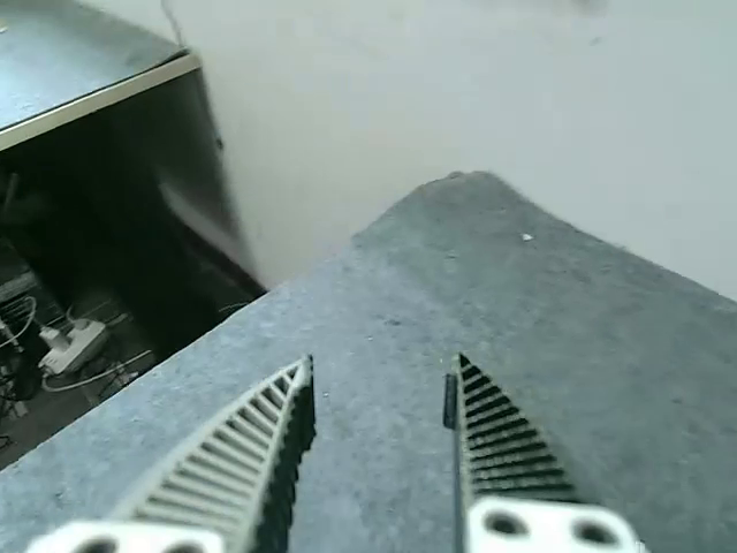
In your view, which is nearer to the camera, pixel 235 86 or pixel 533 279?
pixel 533 279

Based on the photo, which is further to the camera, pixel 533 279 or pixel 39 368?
pixel 39 368

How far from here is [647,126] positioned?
0.408m

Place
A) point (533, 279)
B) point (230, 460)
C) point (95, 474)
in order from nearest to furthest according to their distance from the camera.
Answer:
1. point (230, 460)
2. point (95, 474)
3. point (533, 279)

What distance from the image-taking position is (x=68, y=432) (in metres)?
0.405

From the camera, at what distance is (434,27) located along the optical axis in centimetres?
48.5

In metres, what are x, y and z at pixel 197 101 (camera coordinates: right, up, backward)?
(-0.281, 0.293, -0.866)

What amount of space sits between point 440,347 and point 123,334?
943 millimetres

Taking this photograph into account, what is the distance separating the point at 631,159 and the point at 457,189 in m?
0.174

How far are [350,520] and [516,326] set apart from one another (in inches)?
8.07

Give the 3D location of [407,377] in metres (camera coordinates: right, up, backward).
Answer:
(0.032, -0.079, -0.416)

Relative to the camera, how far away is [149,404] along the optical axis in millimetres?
416

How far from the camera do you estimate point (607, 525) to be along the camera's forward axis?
0.073 metres

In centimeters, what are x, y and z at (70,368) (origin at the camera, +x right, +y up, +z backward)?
(-60.7, -18.4, -107.2)

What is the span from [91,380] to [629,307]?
1044 millimetres

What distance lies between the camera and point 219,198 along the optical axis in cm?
104.0

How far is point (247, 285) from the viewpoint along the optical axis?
1152 millimetres

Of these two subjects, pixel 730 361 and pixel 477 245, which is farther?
pixel 477 245

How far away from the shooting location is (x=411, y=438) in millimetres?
382

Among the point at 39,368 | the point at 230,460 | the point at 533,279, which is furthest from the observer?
the point at 39,368

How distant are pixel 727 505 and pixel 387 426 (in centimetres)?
22.8

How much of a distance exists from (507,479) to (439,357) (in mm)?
344

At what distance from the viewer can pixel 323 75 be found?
2.050ft
